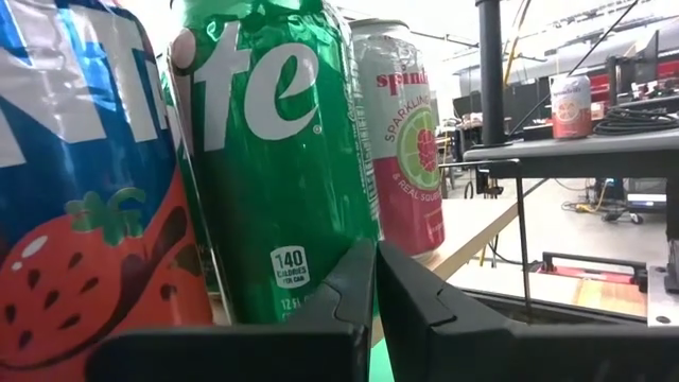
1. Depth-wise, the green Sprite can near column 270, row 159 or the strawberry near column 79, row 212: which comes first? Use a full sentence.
Between the strawberry near column 79, row 212 and the green Sprite can near column 270, row 159, the nearer to the camera turns out to be the strawberry.
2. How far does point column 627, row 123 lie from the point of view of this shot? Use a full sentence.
Along the camera's viewing axis, point column 627, row 123 is 25 inches out.
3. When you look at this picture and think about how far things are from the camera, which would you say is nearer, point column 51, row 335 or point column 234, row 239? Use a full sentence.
Measured from the camera, the closer of point column 51, row 335 and point column 234, row 239 is point column 51, row 335.
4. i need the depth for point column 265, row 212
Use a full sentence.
From the lens, point column 265, row 212 is about 4 inches away.
